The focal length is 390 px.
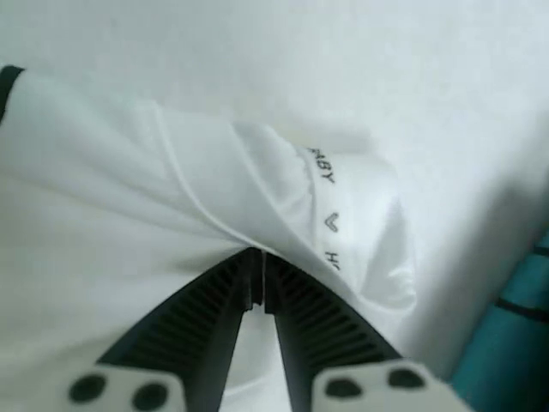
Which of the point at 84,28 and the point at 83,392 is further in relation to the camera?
the point at 84,28

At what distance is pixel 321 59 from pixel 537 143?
2.77 inches

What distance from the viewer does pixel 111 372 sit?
0.246ft

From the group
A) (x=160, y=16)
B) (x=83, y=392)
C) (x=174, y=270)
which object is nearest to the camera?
(x=83, y=392)

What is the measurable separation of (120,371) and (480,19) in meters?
0.124

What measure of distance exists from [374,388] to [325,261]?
0.049m

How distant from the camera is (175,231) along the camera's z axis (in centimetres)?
12.1

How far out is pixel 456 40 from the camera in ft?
0.357

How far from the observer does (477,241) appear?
12.6 cm

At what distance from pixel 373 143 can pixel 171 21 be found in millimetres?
66

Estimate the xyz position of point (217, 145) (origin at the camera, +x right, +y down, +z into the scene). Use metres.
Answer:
(-0.019, -0.018, 0.114)

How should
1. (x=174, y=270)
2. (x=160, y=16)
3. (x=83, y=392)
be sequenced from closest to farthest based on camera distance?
1. (x=83, y=392)
2. (x=160, y=16)
3. (x=174, y=270)

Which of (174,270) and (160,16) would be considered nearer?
(160,16)

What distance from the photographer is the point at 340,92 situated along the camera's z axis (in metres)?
0.112

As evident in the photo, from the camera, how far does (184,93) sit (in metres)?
0.111

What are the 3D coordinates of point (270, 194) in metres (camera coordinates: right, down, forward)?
(-0.004, -0.004, 0.117)

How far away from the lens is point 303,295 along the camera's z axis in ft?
0.348

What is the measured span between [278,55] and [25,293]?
11.0 cm

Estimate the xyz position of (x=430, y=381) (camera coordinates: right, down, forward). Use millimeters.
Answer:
(29, 34, 75)

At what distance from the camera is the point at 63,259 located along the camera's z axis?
0.123 meters

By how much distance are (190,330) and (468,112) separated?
3.88 inches

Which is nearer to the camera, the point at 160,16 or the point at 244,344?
the point at 160,16

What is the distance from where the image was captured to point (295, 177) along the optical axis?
0.381 feet
